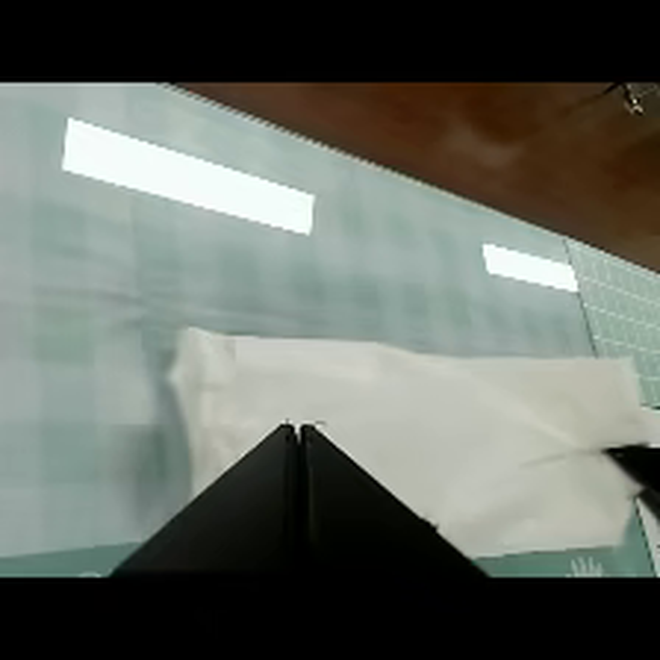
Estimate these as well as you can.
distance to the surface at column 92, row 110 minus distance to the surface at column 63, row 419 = 93 millimetres
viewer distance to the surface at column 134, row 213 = 538 millimetres
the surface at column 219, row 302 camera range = 567 millimetres
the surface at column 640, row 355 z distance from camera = 1101 millimetres
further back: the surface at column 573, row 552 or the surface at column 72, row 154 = the surface at column 573, row 552
